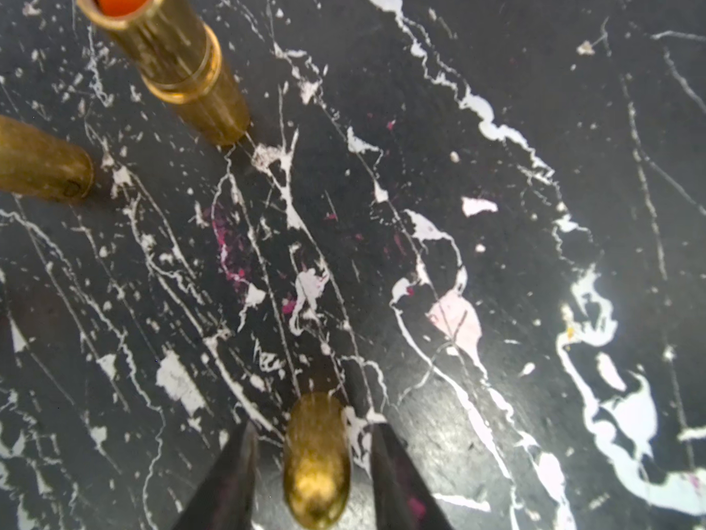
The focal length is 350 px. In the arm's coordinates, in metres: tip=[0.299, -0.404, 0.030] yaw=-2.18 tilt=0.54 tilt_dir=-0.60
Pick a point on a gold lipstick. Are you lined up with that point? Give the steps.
Gold lipstick: at (316, 449)
Going straight down, the gripper lands at: (318, 443)
Gap right in the picture ≈ -0.001 m
Gap up in the picture ≈ 0.004 m
Picture right, in the arm's axes = (cos(yaw), sin(yaw)) = (cos(-2.18), sin(-2.18)) = (-0.572, -0.820)
Picture up, in the arm's axes = (-sin(yaw), cos(yaw)) = (0.820, -0.572)
Move = gap right × picture right + gap up × picture up = -0.001 × (-0.572, -0.820) + 0.004 × (0.820, -0.572) = (0.004, -0.001) m
Goal = tip + move = (0.299, -0.404) + (0.004, -0.001) = (0.303, -0.405) m
Distance to move = √(0.004² + (-0.001)²) = 0.004 m
Lined up (within 0.02 m)? 0.004 < 0.02, so yes
